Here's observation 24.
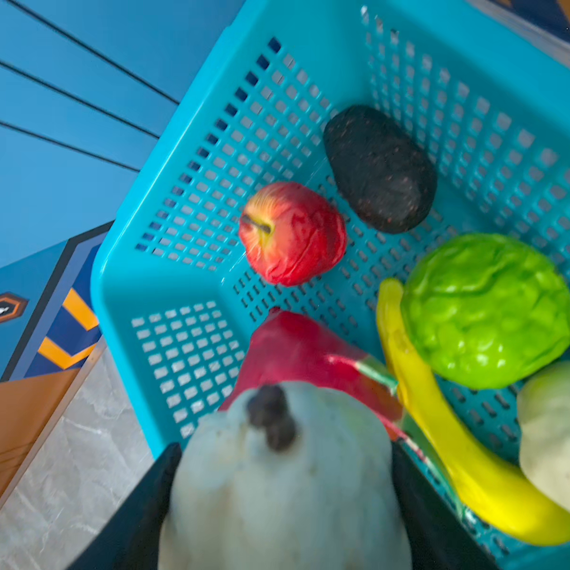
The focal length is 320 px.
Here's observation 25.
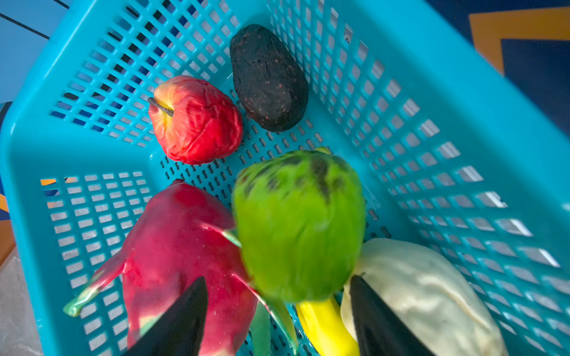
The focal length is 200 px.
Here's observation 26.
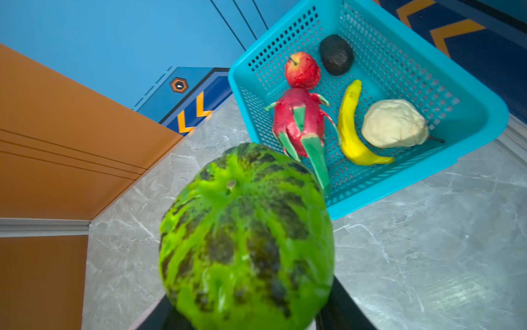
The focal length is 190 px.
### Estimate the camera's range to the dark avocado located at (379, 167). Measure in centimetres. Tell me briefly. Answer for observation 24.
The camera is 18.2 centimeters from the dark avocado located at (379, 167).

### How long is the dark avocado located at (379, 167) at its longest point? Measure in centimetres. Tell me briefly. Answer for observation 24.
Roughly 8.5 centimeters.

